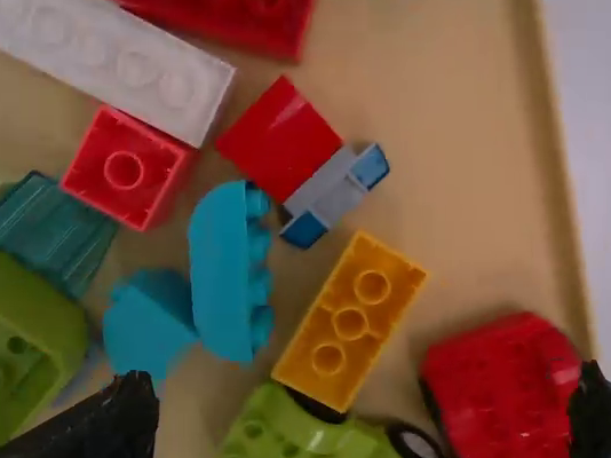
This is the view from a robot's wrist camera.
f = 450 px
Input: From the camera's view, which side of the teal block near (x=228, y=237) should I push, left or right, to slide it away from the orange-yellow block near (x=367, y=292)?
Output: right
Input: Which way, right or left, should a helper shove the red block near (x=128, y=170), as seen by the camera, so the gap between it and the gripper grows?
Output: left
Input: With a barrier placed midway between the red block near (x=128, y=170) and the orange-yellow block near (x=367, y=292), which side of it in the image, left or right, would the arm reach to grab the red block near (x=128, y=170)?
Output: left
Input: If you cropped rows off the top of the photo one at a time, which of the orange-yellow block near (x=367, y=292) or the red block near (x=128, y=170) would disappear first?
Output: the red block
